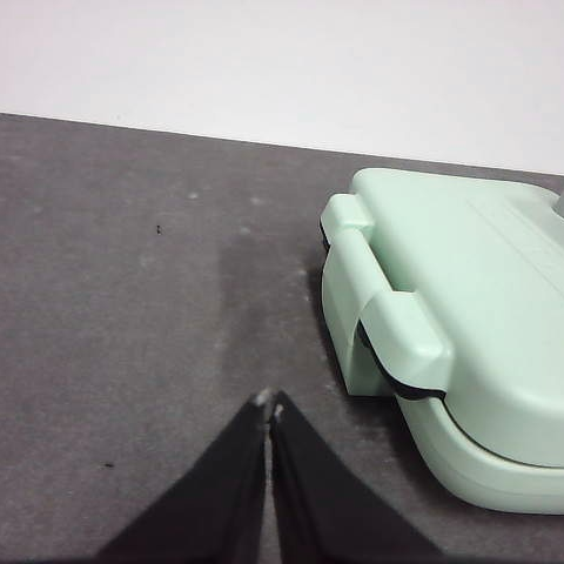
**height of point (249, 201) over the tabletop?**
roughly 0.0 cm

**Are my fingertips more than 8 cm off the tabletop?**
yes

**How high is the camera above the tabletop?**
roughly 21.2 cm

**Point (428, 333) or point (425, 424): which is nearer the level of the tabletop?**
point (425, 424)

